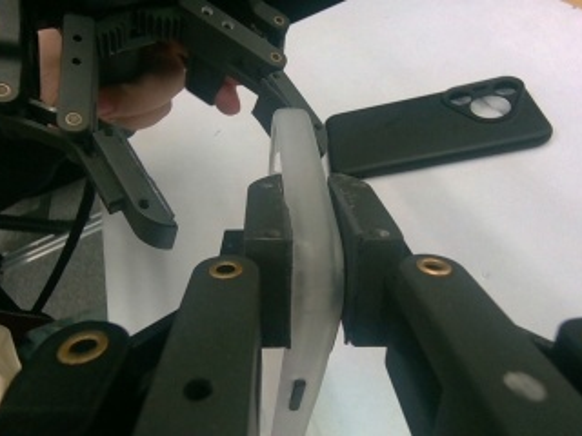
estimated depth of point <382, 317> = 84 mm.
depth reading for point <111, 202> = 122 mm.
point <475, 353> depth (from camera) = 55 mm.
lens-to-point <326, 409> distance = 218 mm.
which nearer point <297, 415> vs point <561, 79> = Point <297, 415>.
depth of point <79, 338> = 59 mm.
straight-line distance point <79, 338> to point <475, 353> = 58 mm.
